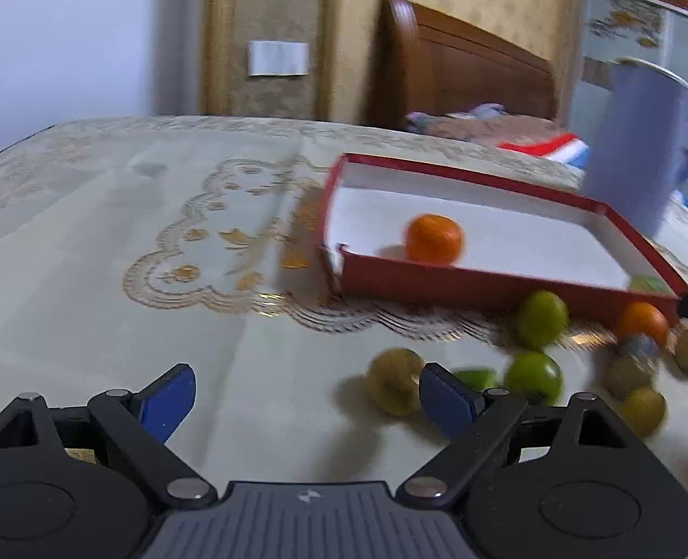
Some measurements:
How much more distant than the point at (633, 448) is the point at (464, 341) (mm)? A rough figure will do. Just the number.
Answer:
159
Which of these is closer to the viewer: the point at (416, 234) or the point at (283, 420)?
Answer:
point at (283, 420)
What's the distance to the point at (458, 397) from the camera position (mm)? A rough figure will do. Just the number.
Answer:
106
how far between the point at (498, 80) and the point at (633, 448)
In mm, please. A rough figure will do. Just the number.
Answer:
1943
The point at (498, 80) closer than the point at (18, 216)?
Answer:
no
